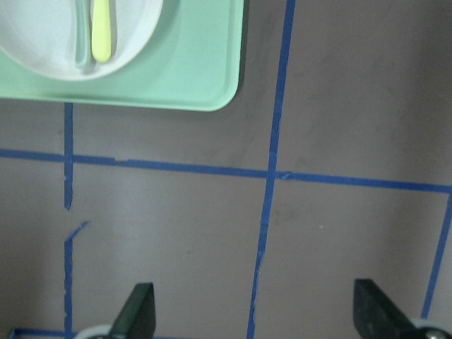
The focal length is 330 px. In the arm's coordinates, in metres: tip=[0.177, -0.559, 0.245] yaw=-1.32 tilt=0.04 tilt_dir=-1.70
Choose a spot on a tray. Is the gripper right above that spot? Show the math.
Tray: at (186, 70)
Going straight down, the gripper lands at: (230, 193)
Error right in the picture ≈ -0.048 m
Error up in the picture ≈ 0.147 m
Picture right, in the arm's axes = (cos(yaw), sin(yaw)) = (cos(-1.32), sin(-1.32)) = (0.248, -0.969)
Picture up, in the arm's axes = (-sin(yaw), cos(yaw)) = (0.969, 0.248)
Move = error right × picture right + error up × picture up = -0.048 × (0.248, -0.969) + 0.147 × (0.969, 0.248) = (0.131, 0.083) m
Goal = tip + move = (0.177, -0.559) + (0.131, 0.083) = (0.308, -0.476) m
Distance to move = √(0.131² + 0.083²) = 0.155 m
Lined up (within 0.02 m)? 0.155 ≥ 0.02, so no
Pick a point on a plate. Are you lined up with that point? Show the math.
Plate: at (37, 27)
Going straight down, the gripper lands at: (230, 193)
Error right in the picture ≈ -0.208 m
Error up in the picture ≈ 0.194 m
Picture right, in the arm's axes = (cos(yaw), sin(yaw)) = (cos(-1.32), sin(-1.32)) = (0.248, -0.969)
Picture up, in the arm's axes = (-sin(yaw), cos(yaw)) = (0.969, 0.248)
Move = error right × picture right + error up × picture up = -0.208 × (0.248, -0.969) + 0.194 × (0.969, 0.248) = (0.136, 0.250) m
Goal = tip + move = (0.177, -0.559) + (0.136, 0.250) = (0.313, -0.309) m
Distance to move = √(0.136² + 0.250²) = 0.285 m
Lined up (within 0.02 m)? 0.285 ≥ 0.02, so no
